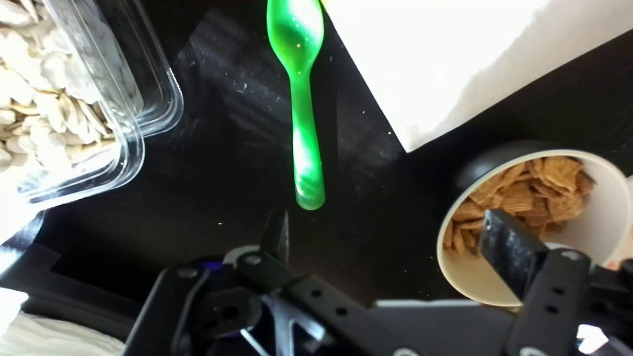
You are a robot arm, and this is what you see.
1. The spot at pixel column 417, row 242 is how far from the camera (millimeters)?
300 millimeters
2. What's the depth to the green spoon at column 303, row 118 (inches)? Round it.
9 inches
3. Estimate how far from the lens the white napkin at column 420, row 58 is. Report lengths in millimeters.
230 millimeters
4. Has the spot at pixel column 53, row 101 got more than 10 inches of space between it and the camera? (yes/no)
no
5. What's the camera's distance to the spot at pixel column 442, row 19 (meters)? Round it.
0.22 meters
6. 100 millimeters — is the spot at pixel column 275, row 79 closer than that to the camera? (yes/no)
no
